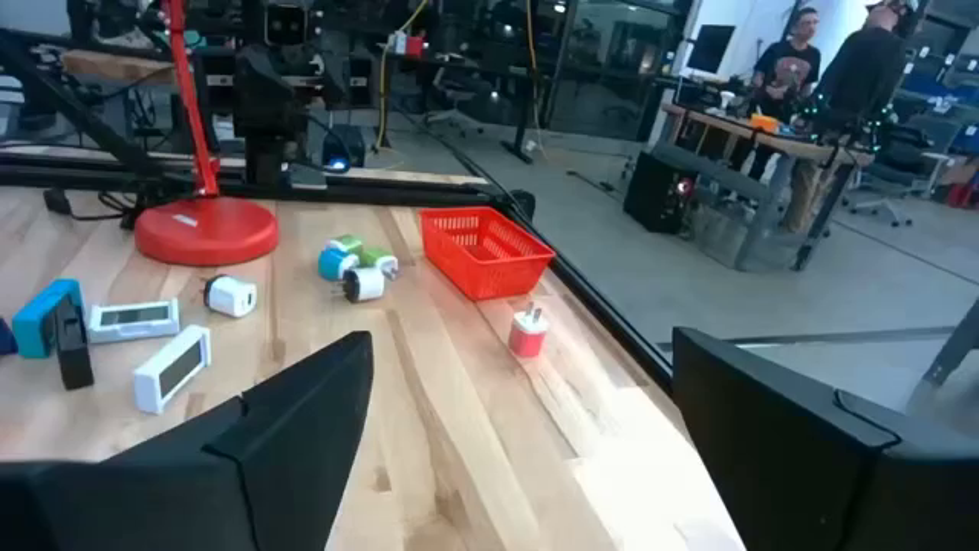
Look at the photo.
1. Viewed in portrait after a clockwise quarter-turn, does the blue plug-in charger block near (32, 320) lie toward the bottom or top?
Top
2. In a photo editor, should I drag the blue plug-in charger block near (32, 320) left or right to bring it horizontally closer to the white charger near (230, 293)?
Right
3. A vertical line sweeps across the photo from left to right. Which does it reach last, the white charger near (230, 293) or the red charger near (528, 329)?
The red charger
